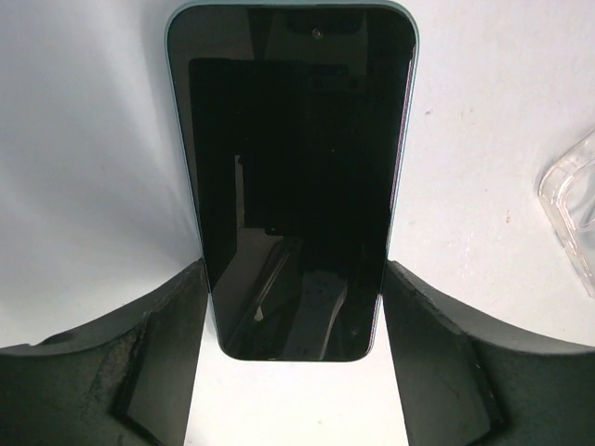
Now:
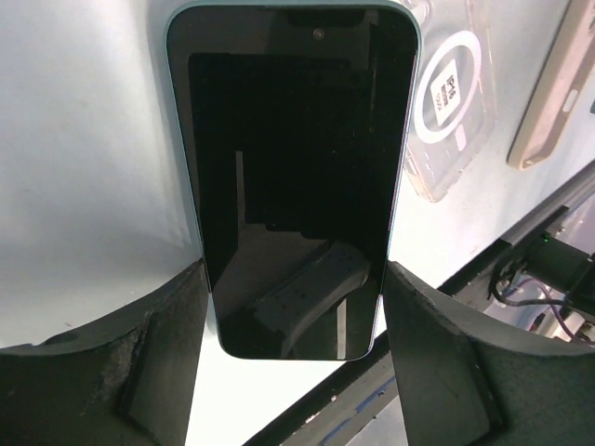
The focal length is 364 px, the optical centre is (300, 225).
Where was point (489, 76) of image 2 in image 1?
out of view
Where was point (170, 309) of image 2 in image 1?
on the gripper
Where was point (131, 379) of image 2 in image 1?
on the gripper
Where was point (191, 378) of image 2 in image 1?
on the gripper
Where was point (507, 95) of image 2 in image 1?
out of view
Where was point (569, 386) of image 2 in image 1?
on the gripper
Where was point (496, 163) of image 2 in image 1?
out of view
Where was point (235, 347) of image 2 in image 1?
moved
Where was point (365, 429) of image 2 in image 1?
out of view
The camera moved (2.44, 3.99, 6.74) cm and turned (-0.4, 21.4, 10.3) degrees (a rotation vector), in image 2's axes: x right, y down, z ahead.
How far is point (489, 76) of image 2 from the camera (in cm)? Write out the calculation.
Match in image 1: out of view, so can't triangulate
Depth by eye ≈ 22.6 cm
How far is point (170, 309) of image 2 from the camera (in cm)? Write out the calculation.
Match in image 1: it moves with the camera, so can't triangulate
Depth by eye ≈ 10.1 cm
